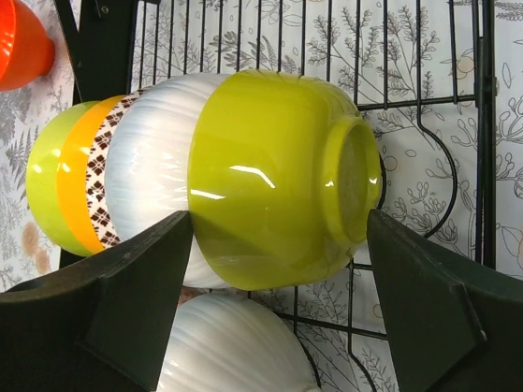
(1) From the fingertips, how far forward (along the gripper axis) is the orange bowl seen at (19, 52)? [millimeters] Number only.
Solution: 262
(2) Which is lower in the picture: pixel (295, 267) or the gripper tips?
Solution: Pixel (295, 267).
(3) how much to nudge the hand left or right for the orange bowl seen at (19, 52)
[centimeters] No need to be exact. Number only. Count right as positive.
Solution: -28
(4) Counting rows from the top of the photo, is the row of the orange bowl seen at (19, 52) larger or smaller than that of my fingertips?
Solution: Smaller.
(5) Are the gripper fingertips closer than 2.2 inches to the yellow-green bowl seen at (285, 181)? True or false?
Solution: True.
